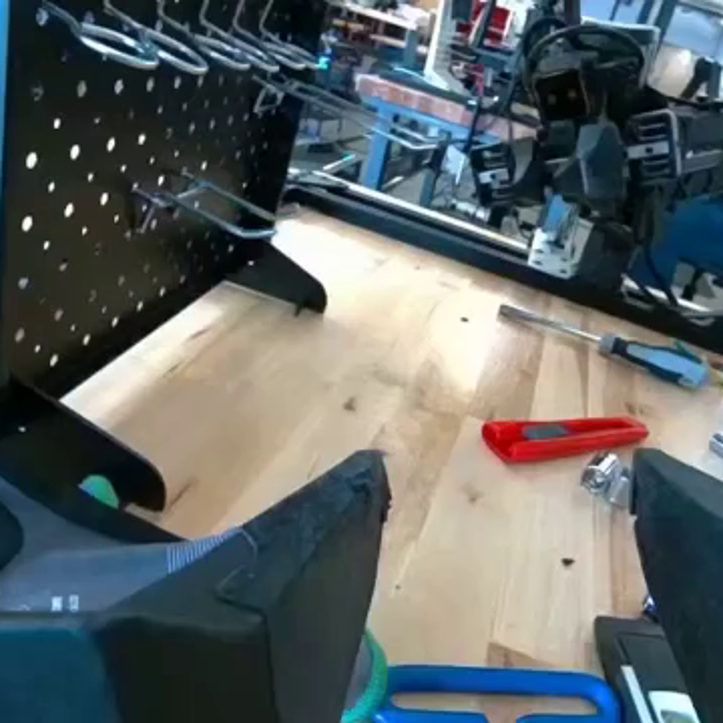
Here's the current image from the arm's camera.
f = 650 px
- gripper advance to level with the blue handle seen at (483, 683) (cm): 10.0
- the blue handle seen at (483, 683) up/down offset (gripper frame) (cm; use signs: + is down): 14.8
